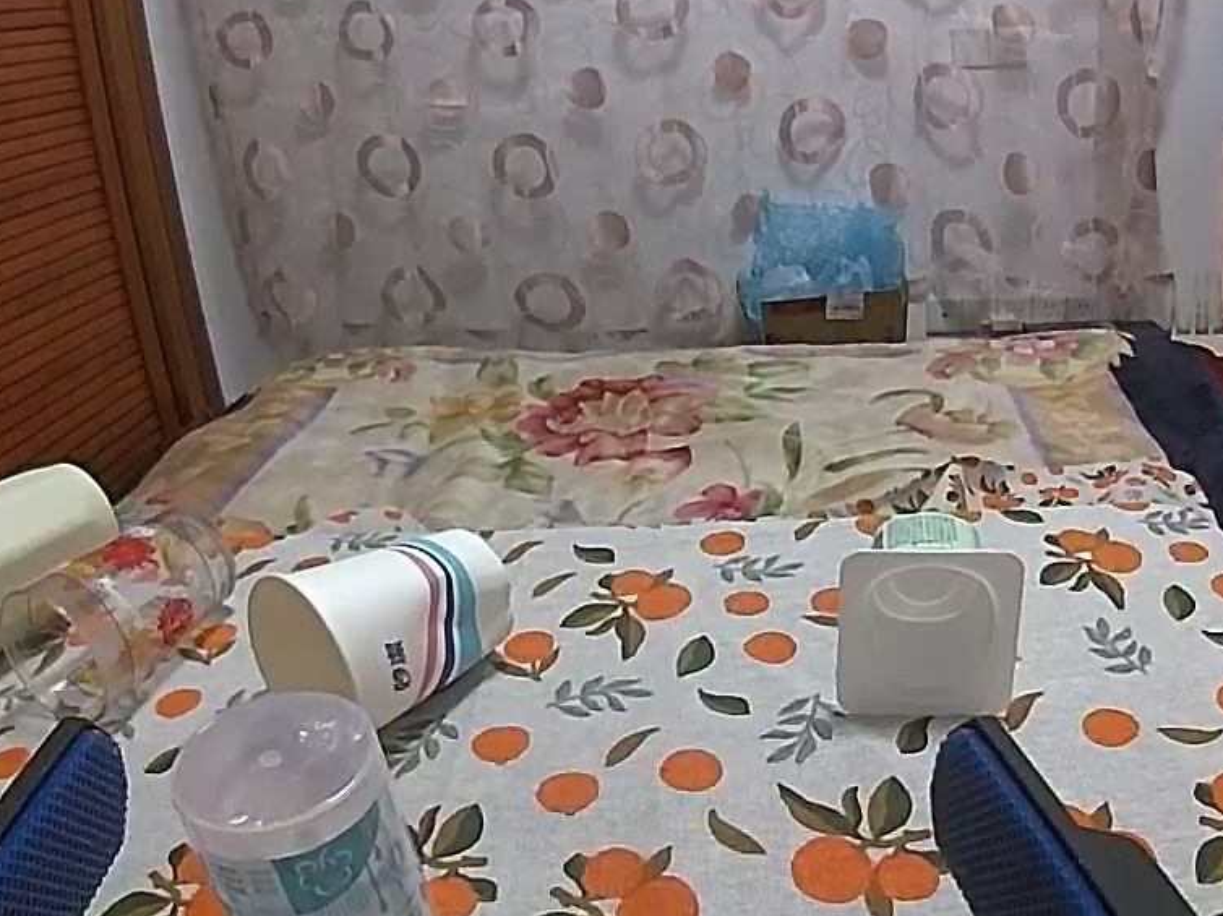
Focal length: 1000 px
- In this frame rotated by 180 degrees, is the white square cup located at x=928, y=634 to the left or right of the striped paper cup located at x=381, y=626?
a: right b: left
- b: left
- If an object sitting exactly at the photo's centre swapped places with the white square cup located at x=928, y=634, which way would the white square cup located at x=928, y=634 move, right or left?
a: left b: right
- a: left
